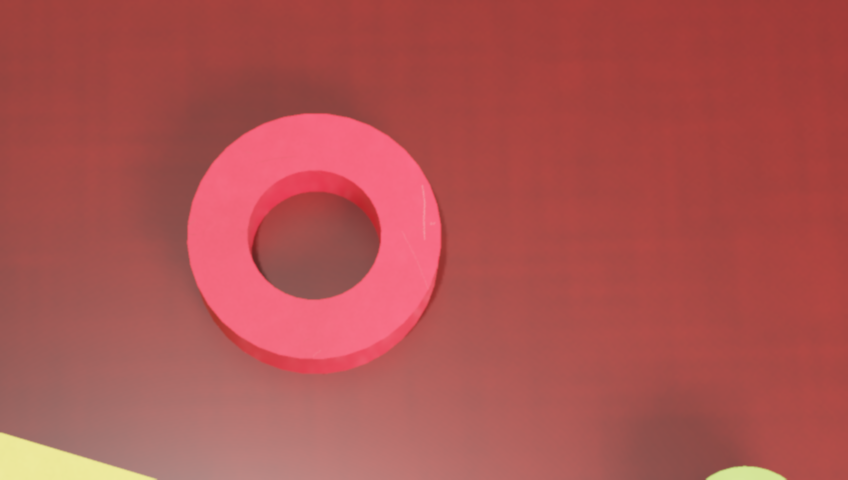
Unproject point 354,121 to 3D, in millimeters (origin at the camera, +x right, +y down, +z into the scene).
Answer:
(-17, -29, 531)

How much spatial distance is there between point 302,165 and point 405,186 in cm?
2.5

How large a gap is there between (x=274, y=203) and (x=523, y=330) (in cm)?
6.9

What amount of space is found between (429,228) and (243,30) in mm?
76

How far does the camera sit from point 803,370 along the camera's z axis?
538 millimetres

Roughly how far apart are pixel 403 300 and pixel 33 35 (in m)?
0.120

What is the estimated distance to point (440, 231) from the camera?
525 millimetres

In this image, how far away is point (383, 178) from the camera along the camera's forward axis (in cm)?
52.8

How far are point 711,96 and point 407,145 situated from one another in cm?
7.8

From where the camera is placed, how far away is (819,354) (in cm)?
53.9

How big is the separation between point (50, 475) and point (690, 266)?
228mm

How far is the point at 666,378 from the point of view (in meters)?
0.537

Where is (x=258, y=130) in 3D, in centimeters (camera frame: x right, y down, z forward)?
(-4.0, -2.6, 53.0)

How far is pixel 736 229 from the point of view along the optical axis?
0.547m

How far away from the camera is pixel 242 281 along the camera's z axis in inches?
20.49

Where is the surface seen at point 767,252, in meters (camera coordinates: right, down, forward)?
(0.085, 0.003, 0.545)

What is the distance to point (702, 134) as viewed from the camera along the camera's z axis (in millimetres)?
552

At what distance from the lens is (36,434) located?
0.529m
